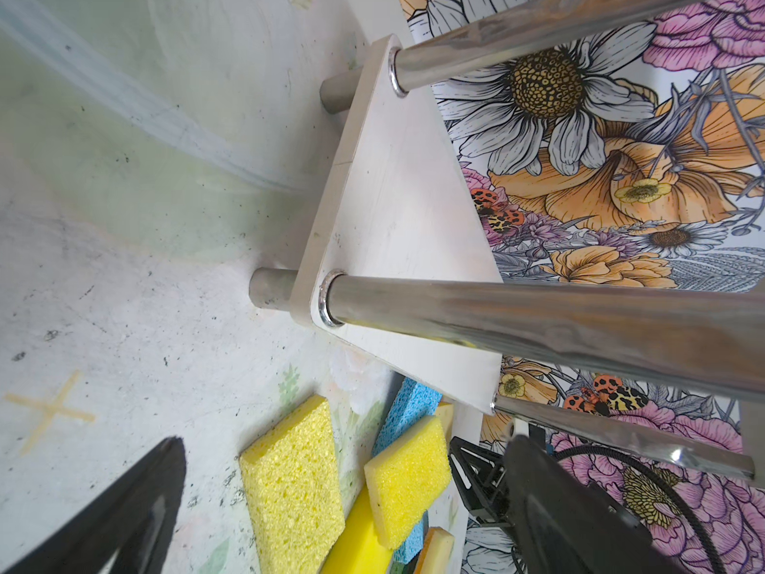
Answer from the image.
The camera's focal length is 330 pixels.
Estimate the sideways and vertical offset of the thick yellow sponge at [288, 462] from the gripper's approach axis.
4.2 cm to the left and 12.8 cm down.
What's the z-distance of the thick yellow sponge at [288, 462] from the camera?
23.0 cm.
